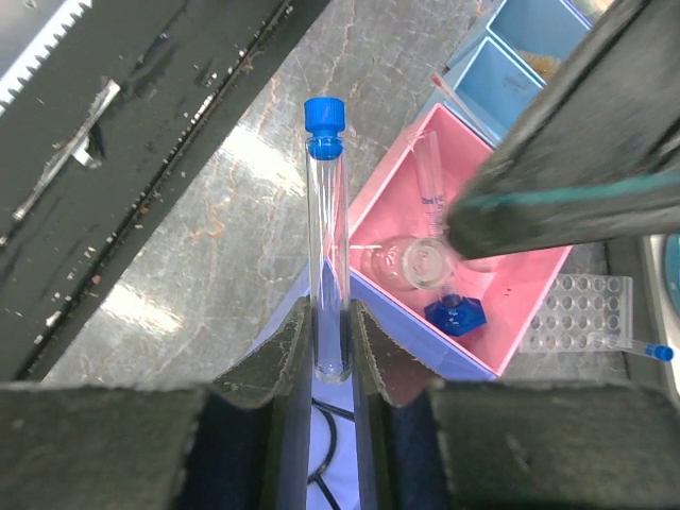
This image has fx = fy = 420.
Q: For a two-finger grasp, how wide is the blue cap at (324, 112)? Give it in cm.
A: 1.2 cm.
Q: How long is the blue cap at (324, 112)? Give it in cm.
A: 1.8 cm.
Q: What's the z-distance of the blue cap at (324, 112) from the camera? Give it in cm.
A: 12.2 cm.
